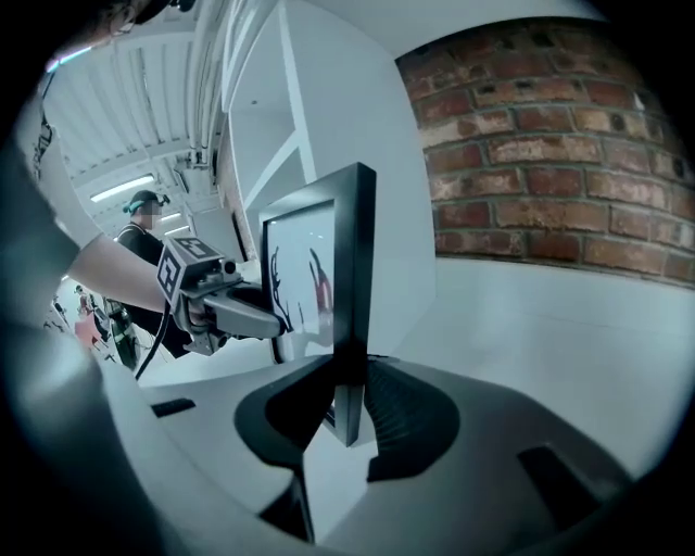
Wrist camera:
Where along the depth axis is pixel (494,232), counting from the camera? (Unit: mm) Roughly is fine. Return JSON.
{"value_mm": 253}
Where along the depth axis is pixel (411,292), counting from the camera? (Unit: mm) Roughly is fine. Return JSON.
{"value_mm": 214}
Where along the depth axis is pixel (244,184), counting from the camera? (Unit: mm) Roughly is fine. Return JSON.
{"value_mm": 281}
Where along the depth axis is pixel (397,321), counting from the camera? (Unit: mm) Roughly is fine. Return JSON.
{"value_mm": 201}
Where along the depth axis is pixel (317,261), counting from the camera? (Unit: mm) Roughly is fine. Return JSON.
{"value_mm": 113}
